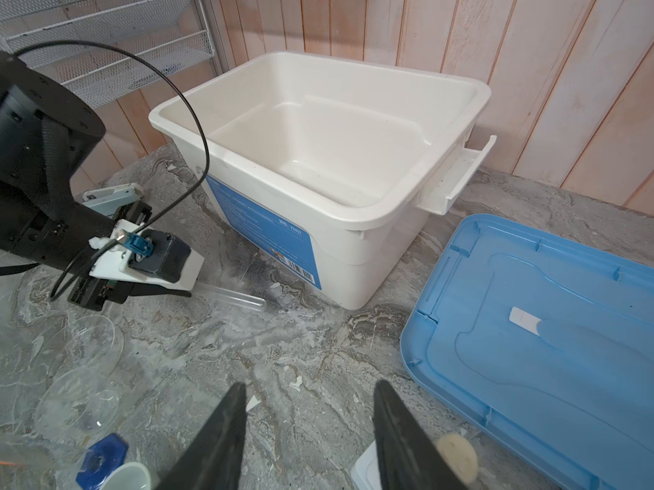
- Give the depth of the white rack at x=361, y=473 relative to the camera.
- 22.9 centimetres
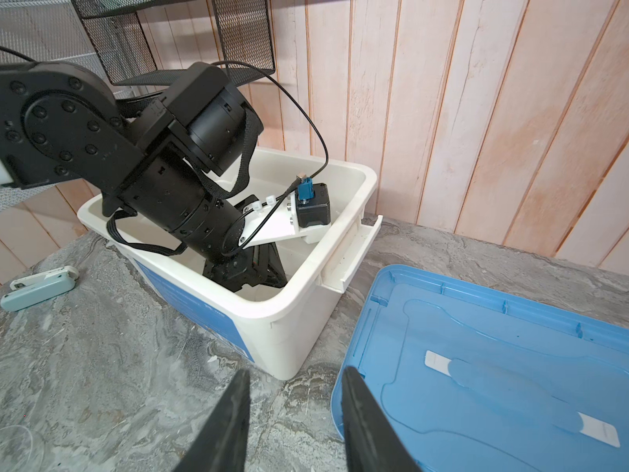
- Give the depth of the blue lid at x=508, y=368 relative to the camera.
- 32.0 centimetres
